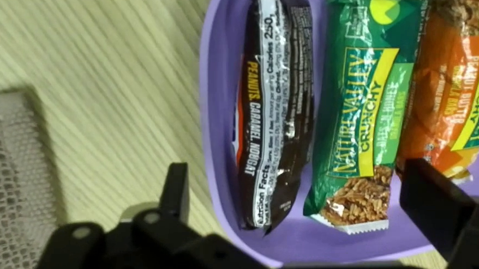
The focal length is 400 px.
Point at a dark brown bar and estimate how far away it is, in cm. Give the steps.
Position in the image: (275, 103)
Endpoints: (236, 103), (313, 109)
Size in the image = √((313 − 236)² + (109 − 103)²) = 77 px
Real size ≈ 3.7 cm
Distance from the camera = focal length × real size ÷ size in the image = 400 × 3.7 ÷ 77 = 19.2 cm
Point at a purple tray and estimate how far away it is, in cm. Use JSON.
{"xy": [217, 180], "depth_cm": 19.7}
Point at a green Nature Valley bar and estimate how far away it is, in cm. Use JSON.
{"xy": [361, 109], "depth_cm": 19.1}
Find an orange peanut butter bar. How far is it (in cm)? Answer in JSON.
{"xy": [451, 71], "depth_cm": 19.2}
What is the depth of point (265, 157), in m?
0.198
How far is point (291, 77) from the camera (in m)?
0.175
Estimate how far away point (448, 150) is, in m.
0.207
